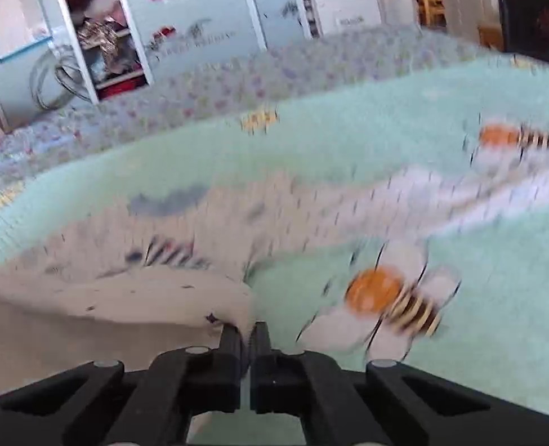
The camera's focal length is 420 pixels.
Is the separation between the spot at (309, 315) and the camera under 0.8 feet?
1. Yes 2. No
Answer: 2. No
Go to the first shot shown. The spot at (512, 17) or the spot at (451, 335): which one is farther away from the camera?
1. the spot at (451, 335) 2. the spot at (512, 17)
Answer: 2. the spot at (512, 17)
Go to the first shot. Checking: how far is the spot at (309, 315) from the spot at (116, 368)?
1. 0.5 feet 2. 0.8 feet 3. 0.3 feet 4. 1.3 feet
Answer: 2. 0.8 feet
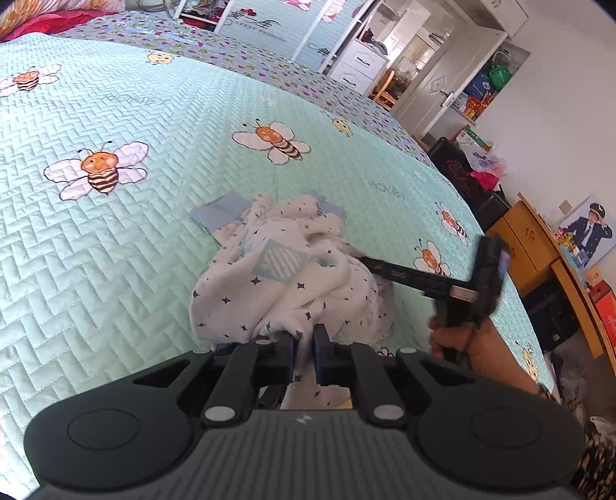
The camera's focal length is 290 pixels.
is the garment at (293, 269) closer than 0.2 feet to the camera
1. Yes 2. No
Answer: 2. No
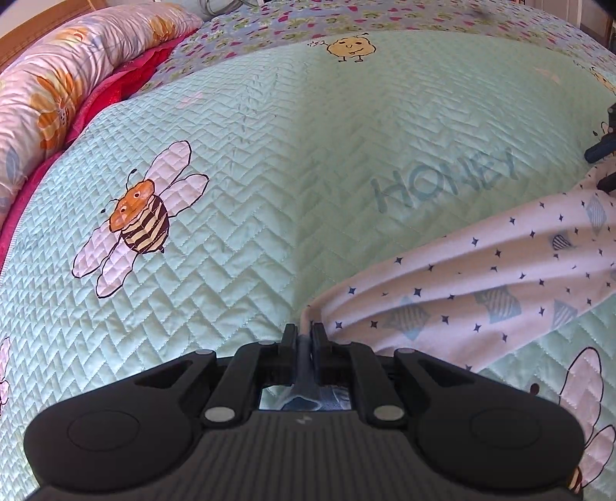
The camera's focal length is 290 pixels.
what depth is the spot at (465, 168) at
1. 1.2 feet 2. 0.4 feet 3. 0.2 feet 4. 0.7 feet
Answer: 4. 0.7 feet
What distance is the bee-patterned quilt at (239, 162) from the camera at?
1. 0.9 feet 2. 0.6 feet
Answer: 1. 0.9 feet
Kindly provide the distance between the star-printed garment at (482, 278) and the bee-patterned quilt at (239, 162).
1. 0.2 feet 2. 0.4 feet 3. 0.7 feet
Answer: 3. 0.7 feet
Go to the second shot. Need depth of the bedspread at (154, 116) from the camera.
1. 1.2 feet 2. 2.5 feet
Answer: 1. 1.2 feet
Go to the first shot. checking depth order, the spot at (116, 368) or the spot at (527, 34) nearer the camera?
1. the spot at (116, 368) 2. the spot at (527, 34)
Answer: 1. the spot at (116, 368)
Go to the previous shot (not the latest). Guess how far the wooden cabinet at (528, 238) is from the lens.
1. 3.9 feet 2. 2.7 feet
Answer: 1. 3.9 feet
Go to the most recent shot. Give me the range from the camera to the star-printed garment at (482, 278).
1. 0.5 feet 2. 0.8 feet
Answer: 1. 0.5 feet
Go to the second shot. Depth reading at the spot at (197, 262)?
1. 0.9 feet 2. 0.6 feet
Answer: 1. 0.9 feet
